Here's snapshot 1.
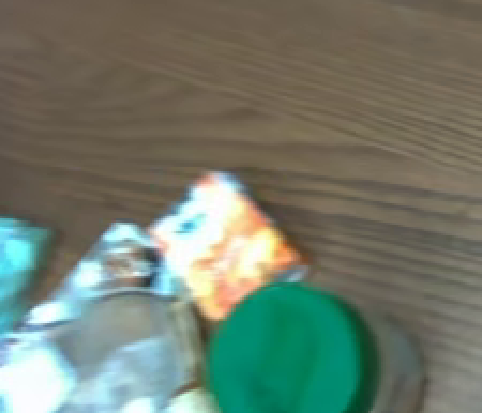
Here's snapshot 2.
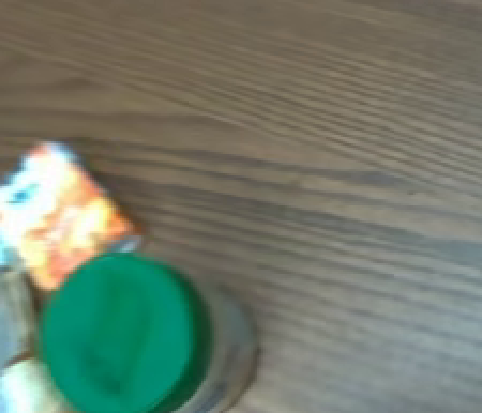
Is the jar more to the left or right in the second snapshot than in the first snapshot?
left
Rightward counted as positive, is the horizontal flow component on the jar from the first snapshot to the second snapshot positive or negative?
negative
